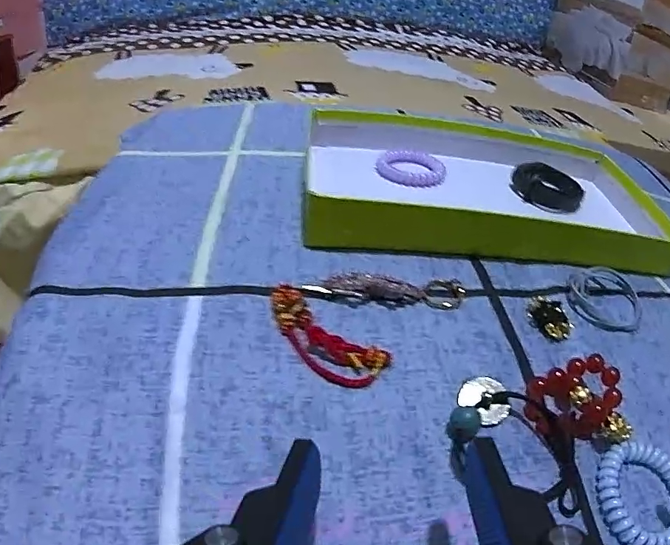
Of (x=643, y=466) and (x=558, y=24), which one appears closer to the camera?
(x=643, y=466)

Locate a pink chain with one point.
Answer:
(383, 290)

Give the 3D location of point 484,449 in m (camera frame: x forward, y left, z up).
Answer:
(0.102, -0.037, -0.044)

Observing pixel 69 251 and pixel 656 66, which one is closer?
pixel 69 251

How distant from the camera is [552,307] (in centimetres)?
22.1

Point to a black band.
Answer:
[548,186]

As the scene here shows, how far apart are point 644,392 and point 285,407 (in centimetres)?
17.9

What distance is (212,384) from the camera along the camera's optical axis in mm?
178

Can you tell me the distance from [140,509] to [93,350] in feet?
0.265

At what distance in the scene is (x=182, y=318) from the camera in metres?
0.205

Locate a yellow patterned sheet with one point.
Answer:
(220, 84)

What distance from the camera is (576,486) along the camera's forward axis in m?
0.145

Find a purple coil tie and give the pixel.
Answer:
(410, 166)

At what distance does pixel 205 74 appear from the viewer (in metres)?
0.771

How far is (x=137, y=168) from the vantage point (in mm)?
320

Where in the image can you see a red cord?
(330, 343)

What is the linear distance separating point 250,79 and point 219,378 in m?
0.697

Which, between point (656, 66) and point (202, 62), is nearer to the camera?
point (202, 62)

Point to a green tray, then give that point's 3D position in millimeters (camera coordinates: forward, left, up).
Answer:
(492, 251), at (261, -93, 14)

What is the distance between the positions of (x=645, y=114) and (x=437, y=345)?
1.334m

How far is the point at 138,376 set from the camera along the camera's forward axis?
0.176 metres

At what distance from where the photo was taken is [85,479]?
137mm

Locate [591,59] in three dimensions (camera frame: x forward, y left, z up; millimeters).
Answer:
(1159, -771, 706)
